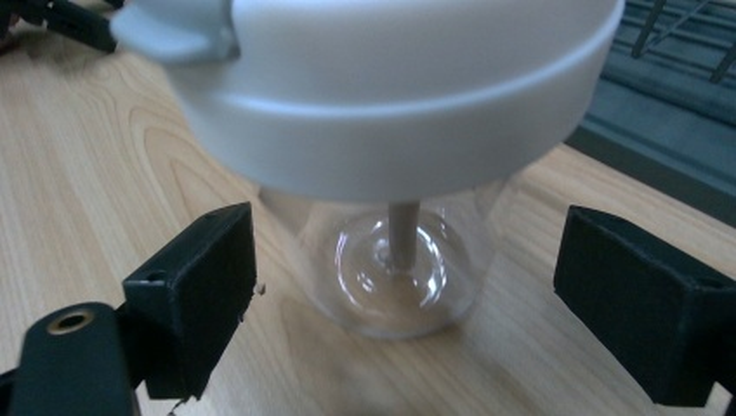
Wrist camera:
Input: Is the distance from the camera to pixel (342, 255) smaller than the distance from the camera to pixel (448, 387)?
Output: no
Input: Next, the distance between pixel (280, 214) and pixel (695, 267). Measure in centimetres. No need to be exact. Number only.
Output: 14
Input: distance camera pixel (334, 274)
Measure in centimetres. No need to be exact. Number only.
Output: 14
